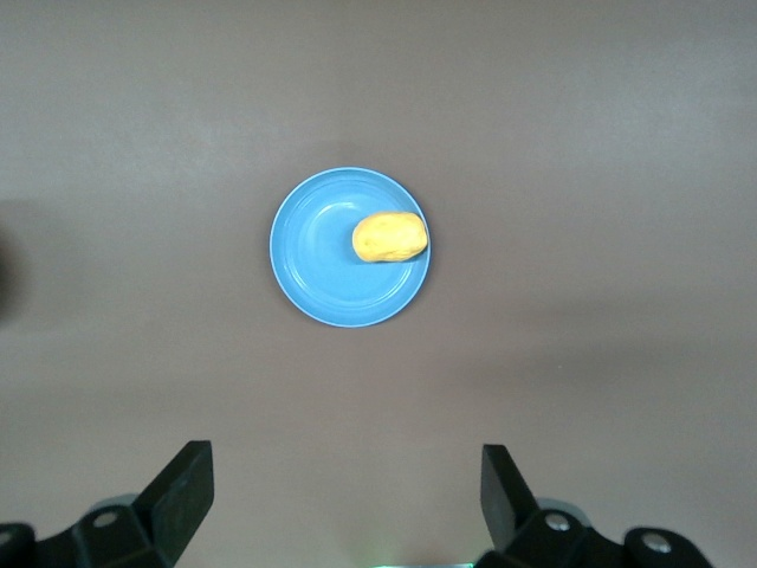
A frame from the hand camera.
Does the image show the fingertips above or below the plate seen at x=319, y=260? Below
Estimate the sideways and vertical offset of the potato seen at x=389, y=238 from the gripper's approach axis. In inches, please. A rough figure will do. Right 1 in; up 3 in
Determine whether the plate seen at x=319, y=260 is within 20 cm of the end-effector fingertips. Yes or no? No
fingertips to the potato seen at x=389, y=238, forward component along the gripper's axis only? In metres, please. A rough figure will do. 0.39 m
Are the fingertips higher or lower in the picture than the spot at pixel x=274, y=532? Higher
